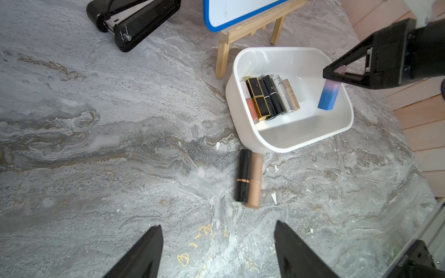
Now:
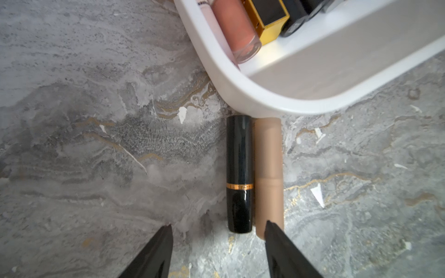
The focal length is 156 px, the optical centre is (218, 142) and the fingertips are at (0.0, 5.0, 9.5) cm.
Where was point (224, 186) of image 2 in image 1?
[233, 184]
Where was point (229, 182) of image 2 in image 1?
[238, 180]
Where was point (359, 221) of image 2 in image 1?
[291, 214]
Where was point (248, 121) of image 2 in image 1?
[250, 153]
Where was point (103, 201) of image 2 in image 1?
[173, 181]
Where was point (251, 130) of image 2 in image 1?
[250, 157]
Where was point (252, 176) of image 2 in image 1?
[249, 178]
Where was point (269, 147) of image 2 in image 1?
[257, 167]
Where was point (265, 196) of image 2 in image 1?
[253, 188]
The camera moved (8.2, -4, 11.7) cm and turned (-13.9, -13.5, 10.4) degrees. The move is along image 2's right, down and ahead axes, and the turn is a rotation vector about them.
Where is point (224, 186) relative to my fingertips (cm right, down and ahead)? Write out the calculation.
Same point in image 1: (233, 184)
Lens distortion: small
Without the rotation = (233, 184) rotated by (13.9, 13.5, -10.4) degrees = (275, 140)
Disparity in x = 275 − 224 = 51 px
Pixels from centre = 275 − 218 = 57 px
Depth = (focal length × move right − pixels from centre × move ahead) / disparity = (156 × 8.2 − 57 × 11.7) / 51 = (1279.2 − 666.9) / 51 = 612.3 / 51 = 12.0 cm
Right of the camera ≈ 0.5 cm
Down from the camera ≈ 3.2 cm
Offset = (right, down, depth) − fingertips = (0.5, 3.2, 12.0) − (0.0, 5.0, 9.5) = (0.5, -1.8, 2.5) cm
Would the fingertips close on that exact spot? no
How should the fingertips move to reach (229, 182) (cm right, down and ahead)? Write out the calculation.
Same point in image 1: (238, 180)
Lens distortion: small
Without the rotation = (238, 180) rotated by (13.9, 13.5, -10.4) degrees = (280, 135)
Disparity in x = 280 − 229 = 51 px
Pixels from centre = 280 − 218 = 62 px
Depth = (focal length × move right − pixels from centre × move ahead) / disparity = (156 × 8.2 − 62 × 11.7) / 51 = (1279.2 − 725.4) / 51 = 553.8 / 51 = 10.9 cm
Right of the camera = (x − centre x) × depth / focal length = (229 − 218) × 10.9 / 156 = 0.8 cm
Down from the camera = (y − centre y) × depth / focal length = (182 − 142) × 10.9 / 156 = 2.8 cm
Offset = (right, down, depth) − fingertips = (0.8, 2.8, 10.9) − (0.0, 5.0, 9.5) = (0.8, -2.2, 1.4) cm
Would the fingertips close on that exact spot? no
